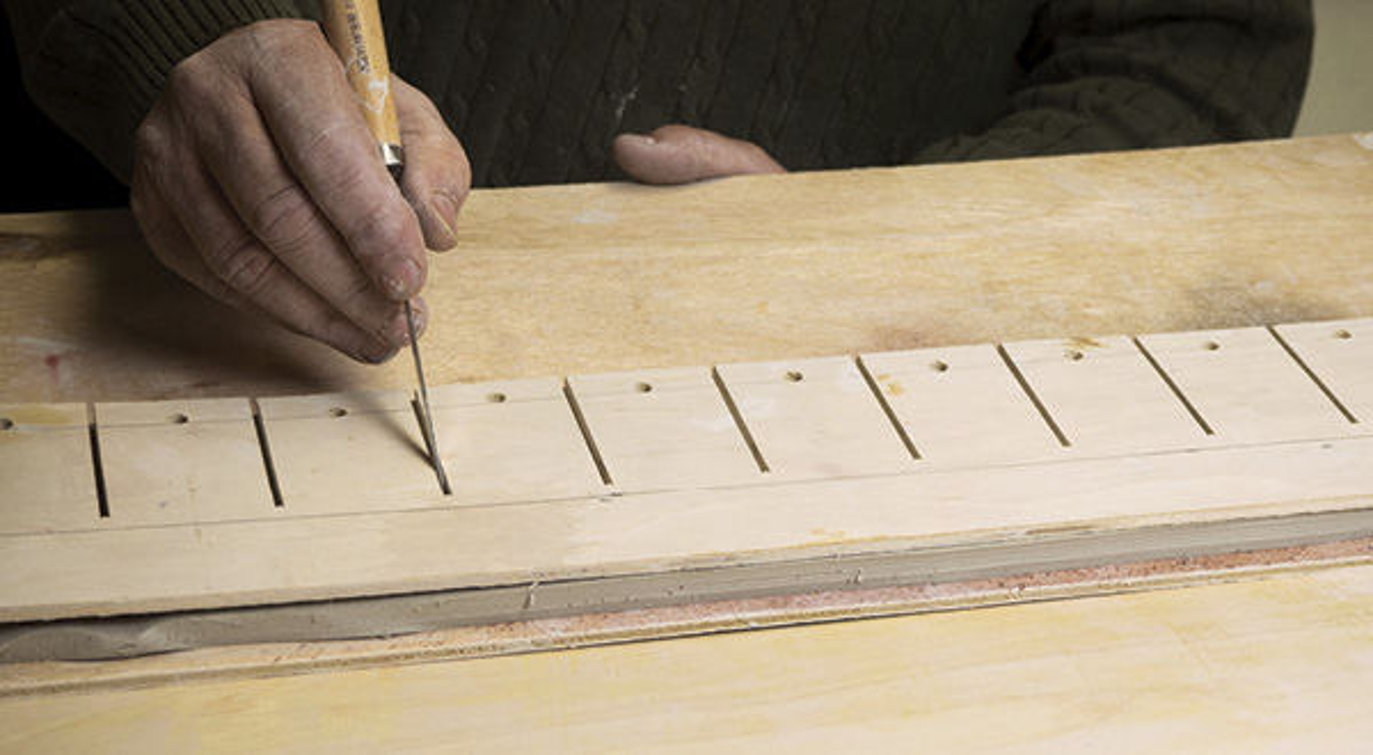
Looking at this photo, what's the depth of the metal blade? (in mm) Roughly is fine.
1038 millimeters.
